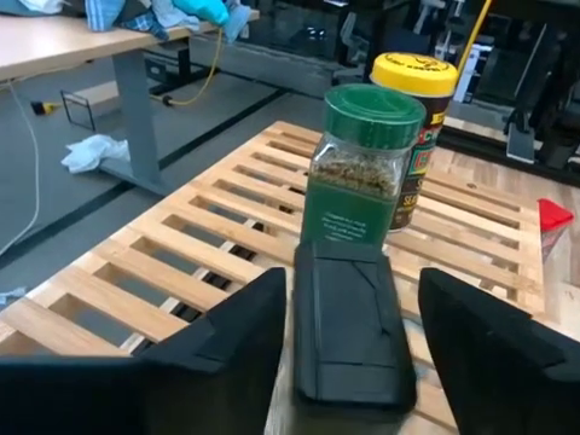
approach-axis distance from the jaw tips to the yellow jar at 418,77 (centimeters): 13.4
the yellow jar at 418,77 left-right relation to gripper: right
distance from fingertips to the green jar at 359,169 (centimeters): 7.6
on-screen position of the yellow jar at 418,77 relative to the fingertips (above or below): above
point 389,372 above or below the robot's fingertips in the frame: below
